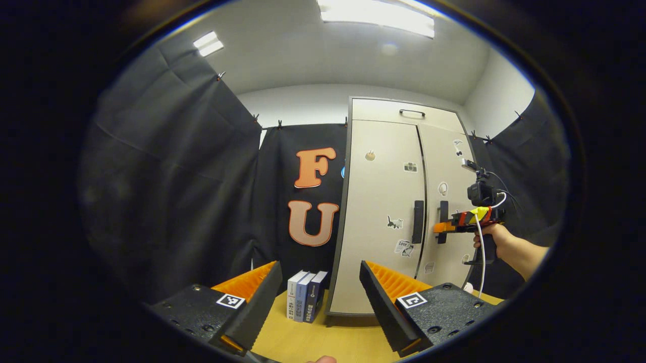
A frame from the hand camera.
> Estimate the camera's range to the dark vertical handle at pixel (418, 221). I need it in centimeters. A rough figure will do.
41 centimeters
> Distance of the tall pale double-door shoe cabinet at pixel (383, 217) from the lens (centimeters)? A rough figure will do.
47 centimeters
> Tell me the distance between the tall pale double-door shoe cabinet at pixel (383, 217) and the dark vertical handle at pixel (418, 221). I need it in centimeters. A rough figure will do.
11 centimeters
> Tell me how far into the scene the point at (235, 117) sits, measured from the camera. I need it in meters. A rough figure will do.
0.81 meters
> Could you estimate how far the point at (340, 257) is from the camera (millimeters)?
456 millimeters
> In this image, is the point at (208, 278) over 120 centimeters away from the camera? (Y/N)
N
